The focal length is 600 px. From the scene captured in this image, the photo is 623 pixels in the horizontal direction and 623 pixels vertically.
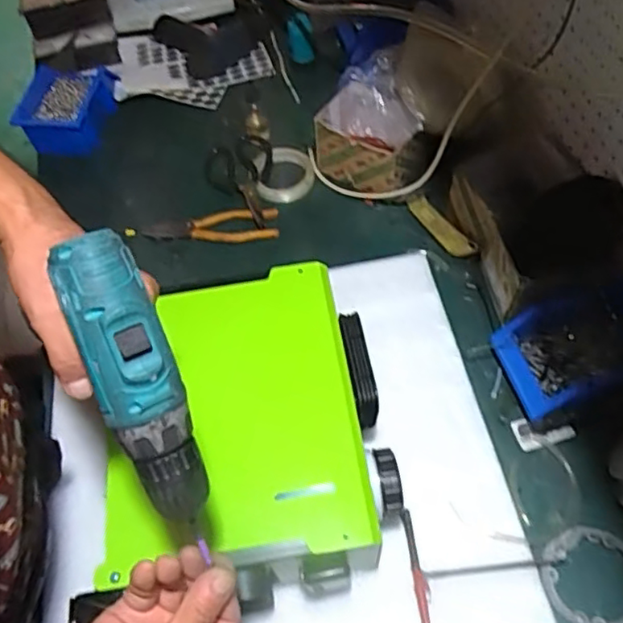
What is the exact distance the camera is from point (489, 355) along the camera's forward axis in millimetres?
758

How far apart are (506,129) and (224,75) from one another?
50.7 centimetres

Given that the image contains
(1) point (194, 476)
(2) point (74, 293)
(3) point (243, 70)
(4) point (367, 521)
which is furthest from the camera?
(3) point (243, 70)

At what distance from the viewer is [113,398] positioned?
35.3 centimetres

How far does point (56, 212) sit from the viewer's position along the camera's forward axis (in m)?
0.41

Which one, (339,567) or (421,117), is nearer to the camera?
(339,567)

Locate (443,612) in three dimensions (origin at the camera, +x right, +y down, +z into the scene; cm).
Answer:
(13.0, 29.8, 59.7)

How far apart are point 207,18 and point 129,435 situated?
948 mm

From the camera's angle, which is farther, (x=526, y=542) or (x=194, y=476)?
(x=526, y=542)

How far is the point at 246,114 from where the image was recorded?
99.4 centimetres

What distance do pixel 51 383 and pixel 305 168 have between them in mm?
479

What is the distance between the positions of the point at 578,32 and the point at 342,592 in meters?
0.70

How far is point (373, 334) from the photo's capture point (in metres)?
0.77

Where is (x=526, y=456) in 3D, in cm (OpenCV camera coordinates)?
(24.5, 16.6, 68.8)

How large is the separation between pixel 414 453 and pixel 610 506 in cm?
21.5

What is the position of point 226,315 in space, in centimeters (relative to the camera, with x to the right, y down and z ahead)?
(-8.7, 0.5, 62.1)

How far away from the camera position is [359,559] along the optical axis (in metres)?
0.63

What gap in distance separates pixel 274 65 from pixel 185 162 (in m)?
0.26

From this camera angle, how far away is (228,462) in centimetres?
54.2

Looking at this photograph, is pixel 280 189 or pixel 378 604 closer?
pixel 378 604

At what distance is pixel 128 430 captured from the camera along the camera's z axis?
1.171 ft

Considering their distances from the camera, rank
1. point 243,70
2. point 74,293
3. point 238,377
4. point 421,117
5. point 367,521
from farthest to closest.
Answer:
point 243,70 → point 421,117 → point 238,377 → point 367,521 → point 74,293

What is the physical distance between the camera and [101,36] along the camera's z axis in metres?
1.04
